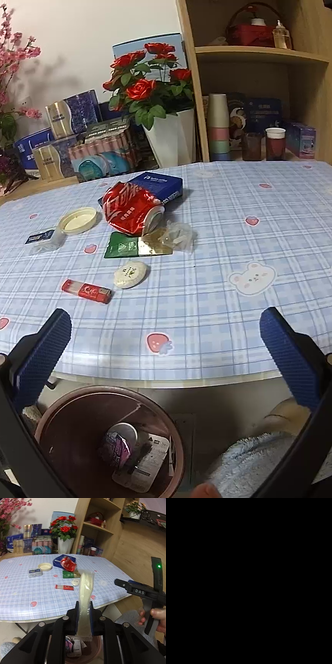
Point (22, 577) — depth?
0.338 metres
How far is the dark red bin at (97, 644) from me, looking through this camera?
0.306 metres
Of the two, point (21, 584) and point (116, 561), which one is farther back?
point (116, 561)
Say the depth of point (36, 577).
0.365 metres
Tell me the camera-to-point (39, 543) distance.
0.575 metres
